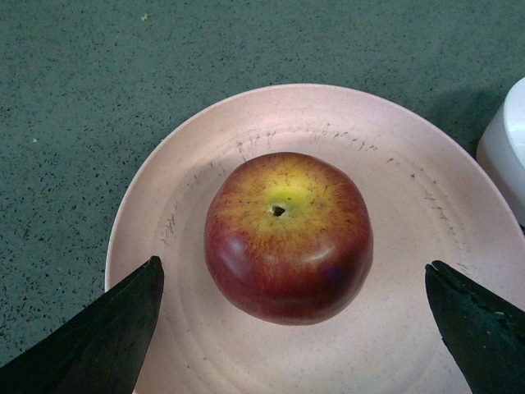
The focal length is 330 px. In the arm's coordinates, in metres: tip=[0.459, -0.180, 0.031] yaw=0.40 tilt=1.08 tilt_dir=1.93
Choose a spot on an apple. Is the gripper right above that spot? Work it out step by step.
Apple: pixel (289, 240)
Where the gripper would land: (281, 289)
Error right in the image ≈ 0.002 m
Error up in the image ≈ 0.015 m
Image right, in the arm's axes = (cos(yaw), sin(yaw)) = (cos(0.40), sin(0.40)) = (0.921, 0.389)
Image up, in the arm's axes = (-sin(yaw), cos(yaw)) = (-0.389, 0.921)
Move = error right × image right + error up × image up = 0.002 × (0.921, 0.389) + 0.015 × (-0.389, 0.921) = (-0.004, 0.015) m
Goal = tip + move = (0.459, -0.180) + (-0.004, 0.015) = (0.455, -0.165) m
Distance to move = √((-0.004)² + 0.015²) = 0.016 m
Lined up (within 0.02 m)? 0.016 < 0.02, so yes
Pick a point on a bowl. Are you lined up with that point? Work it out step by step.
Bowl: pixel (500, 155)
Where the gripper would land: (281, 289)
Error right in the image ≈ 0.141 m
Error up in the image ≈ 0.094 m
Image right, in the arm's axes = (cos(yaw), sin(yaw)) = (cos(0.40), sin(0.40)) = (0.921, 0.389)
Image up, in the arm's axes = (-sin(yaw), cos(yaw)) = (-0.389, 0.921)
Move = error right × image right + error up × image up = 0.141 × (0.921, 0.389) + 0.094 × (-0.389, 0.921) = (0.093, 0.141) m
Goal = tip + move = (0.459, -0.180) + (0.093, 0.141) = (0.552, -0.039) m
Distance to move = √(0.093² + 0.141²) = 0.169 m
Lined up (within 0.02 m)? 0.169 ≥ 0.02, so no
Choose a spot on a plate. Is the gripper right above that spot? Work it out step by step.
Plate: pixel (435, 204)
Where the gripper would land: (281, 289)
Error right in the image ≈ 0.107 m
Error up in the image ≈ 0.072 m
Image right, in the arm's axes = (cos(yaw), sin(yaw)) = (cos(0.40), sin(0.40)) = (0.921, 0.389)
Image up, in the arm's axes = (-sin(yaw), cos(yaw)) = (-0.389, 0.921)
Move = error right × image right + error up × image up = 0.107 × (0.921, 0.389) + 0.072 × (-0.389, 0.921) = (0.071, 0.108) m
Goal = tip + move = (0.459, -0.180) + (0.071, 0.108) = (0.530, -0.072) m
Distance to move = √(0.071² + 0.108²) = 0.129 m
Lined up (within 0.02 m)? 0.129 ≥ 0.02, so no
